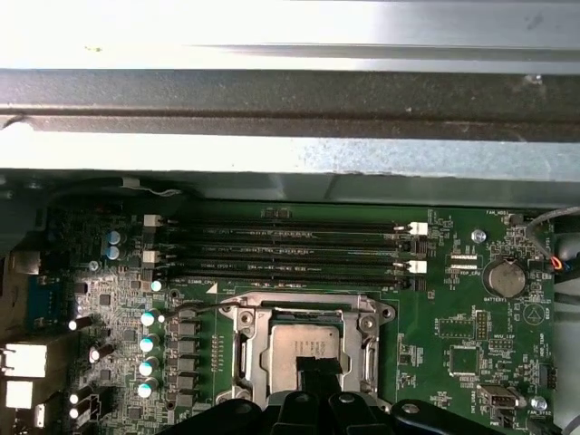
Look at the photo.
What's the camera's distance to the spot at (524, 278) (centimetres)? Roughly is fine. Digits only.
20
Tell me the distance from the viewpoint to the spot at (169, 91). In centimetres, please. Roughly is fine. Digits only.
6
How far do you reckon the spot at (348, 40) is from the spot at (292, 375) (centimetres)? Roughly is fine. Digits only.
22
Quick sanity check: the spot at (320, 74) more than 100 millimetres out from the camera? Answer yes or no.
No
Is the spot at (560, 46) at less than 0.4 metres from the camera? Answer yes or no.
Yes
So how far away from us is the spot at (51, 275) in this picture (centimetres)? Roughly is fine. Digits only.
22
